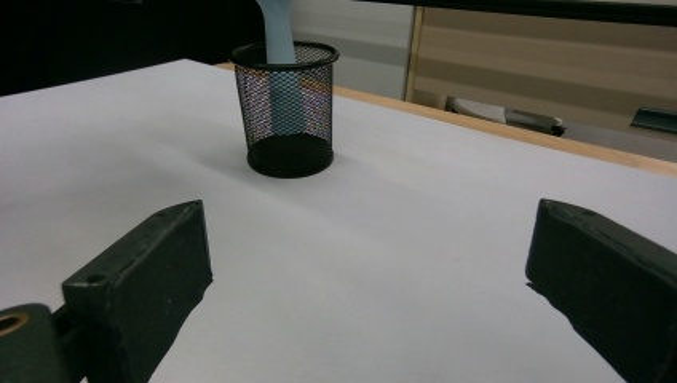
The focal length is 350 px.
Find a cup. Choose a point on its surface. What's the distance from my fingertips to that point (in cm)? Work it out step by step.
Where the fingertips would meet: pixel (365, 211), depth ≈ 11.2 cm
Cup: pixel (286, 109), depth ≈ 27.4 cm
Ahead = object depth - fingertip depth = 27.4 - 11.2 = 16.2 cm
Right of the fingertips ≈ -4.9 cm
Down from the fingertips ≈ -7.1 cm
Straight-line distance = √(ahead² + right² + down²) = √(16.2² + (-4.9)² + (-7.1)²) = 18.4 cm
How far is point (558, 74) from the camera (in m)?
1.21
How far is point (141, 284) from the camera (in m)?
0.06
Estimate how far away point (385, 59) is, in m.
1.49
